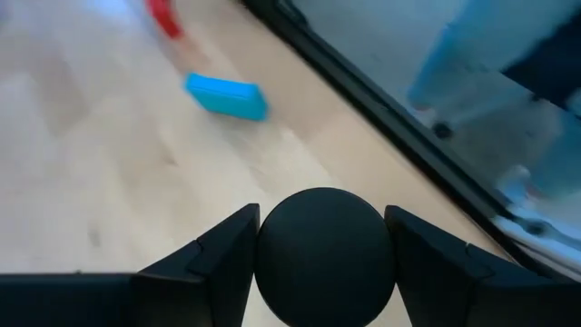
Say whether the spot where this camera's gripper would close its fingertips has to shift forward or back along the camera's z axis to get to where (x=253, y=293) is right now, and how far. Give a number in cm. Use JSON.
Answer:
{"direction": "forward", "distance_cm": 9.1}

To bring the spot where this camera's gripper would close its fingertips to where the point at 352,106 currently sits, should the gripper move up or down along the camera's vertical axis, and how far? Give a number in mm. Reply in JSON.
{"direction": "up", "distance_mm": 68}

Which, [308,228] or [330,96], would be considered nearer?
[308,228]

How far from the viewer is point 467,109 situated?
0.715 ft

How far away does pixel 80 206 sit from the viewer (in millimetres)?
255

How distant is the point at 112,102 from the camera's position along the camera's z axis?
29.4 centimetres

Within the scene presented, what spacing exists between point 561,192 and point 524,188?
2.1 centimetres

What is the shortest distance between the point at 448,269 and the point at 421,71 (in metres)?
0.209

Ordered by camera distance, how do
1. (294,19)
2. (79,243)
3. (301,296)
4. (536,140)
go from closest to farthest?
1. (301,296)
2. (536,140)
3. (79,243)
4. (294,19)

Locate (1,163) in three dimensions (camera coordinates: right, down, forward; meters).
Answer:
(-0.294, -0.002, 0.293)

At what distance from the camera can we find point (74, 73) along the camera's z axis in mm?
321

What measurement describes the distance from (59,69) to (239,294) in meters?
0.380

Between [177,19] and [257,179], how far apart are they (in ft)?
0.711

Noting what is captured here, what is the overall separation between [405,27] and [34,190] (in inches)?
14.56

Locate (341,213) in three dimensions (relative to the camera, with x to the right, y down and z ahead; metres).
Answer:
(0.016, 0.015, 0.096)

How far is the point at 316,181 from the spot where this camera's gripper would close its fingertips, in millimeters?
113

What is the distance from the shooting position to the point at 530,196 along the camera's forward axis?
186mm

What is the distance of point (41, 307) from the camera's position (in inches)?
1.43

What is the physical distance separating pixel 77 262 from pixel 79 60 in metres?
0.228

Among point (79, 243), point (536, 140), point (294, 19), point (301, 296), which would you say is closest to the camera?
point (301, 296)

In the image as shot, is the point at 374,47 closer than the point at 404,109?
No

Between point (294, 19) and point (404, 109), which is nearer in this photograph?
point (404, 109)

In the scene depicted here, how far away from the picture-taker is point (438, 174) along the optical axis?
0.203m

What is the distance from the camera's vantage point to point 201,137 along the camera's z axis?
0.841ft

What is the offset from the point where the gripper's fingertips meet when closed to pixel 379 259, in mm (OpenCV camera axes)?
(17, 10, -19)

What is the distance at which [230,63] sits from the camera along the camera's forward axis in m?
0.282

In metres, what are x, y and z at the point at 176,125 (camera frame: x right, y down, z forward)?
(-0.106, -0.037, 0.266)
